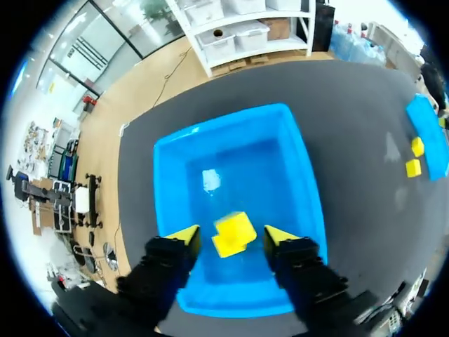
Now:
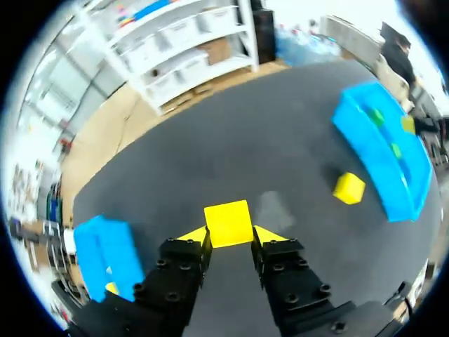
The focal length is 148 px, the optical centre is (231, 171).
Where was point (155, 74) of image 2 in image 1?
[217, 34]
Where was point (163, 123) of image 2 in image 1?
[305, 63]
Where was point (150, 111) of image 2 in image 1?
[198, 72]
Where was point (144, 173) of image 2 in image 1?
[298, 93]
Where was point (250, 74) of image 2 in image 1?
[303, 58]
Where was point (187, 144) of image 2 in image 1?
[336, 85]
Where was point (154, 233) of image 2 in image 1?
[321, 148]
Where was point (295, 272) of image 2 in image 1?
on the gripper
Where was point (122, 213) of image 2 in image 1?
hidden
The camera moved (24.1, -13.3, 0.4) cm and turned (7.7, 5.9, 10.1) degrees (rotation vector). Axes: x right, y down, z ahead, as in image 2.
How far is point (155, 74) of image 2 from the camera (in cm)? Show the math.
Same point in image 1: (217, 34)
Lens distortion: too large to triangulate
Depth ≈ 90.9 cm
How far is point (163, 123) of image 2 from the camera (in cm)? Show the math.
Same point in image 1: (305, 63)
Lens distortion: too large to triangulate
Depth ≈ 27.8 cm
